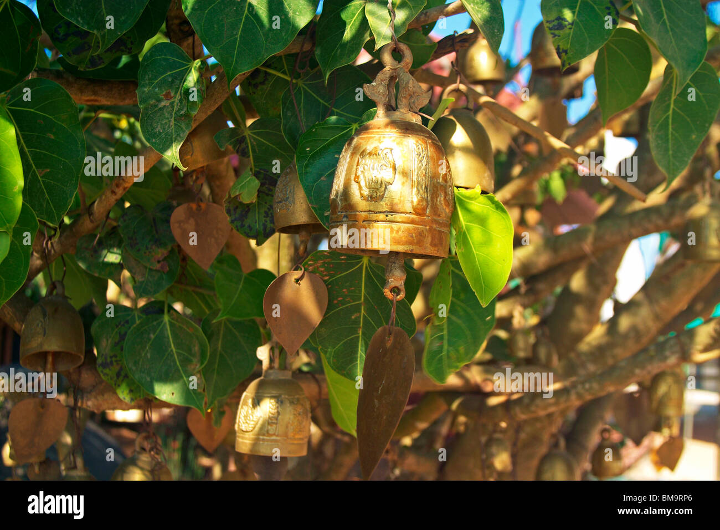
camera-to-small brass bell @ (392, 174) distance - 586 millimeters
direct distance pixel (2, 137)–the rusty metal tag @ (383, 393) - 256 millimeters
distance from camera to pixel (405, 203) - 588 millimeters
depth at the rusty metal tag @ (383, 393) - 612 millimeters
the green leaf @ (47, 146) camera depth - 676 millimeters
